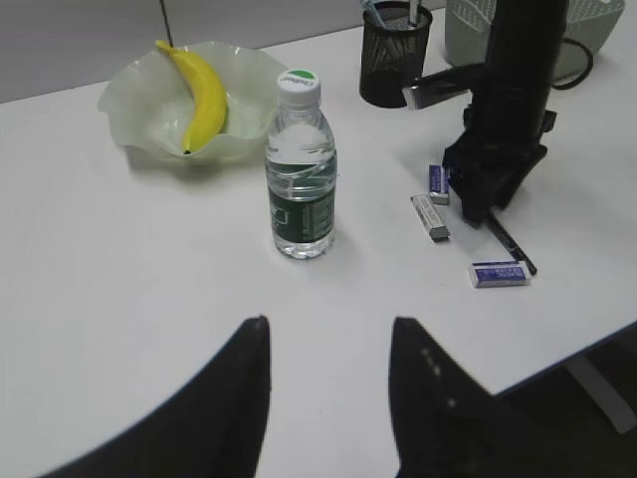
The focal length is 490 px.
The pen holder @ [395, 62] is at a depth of 580 mm.
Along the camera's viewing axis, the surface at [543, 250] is 463 mm out.
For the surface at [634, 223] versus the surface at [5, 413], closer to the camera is the surface at [5, 413].
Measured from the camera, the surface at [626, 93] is 654 mm away.
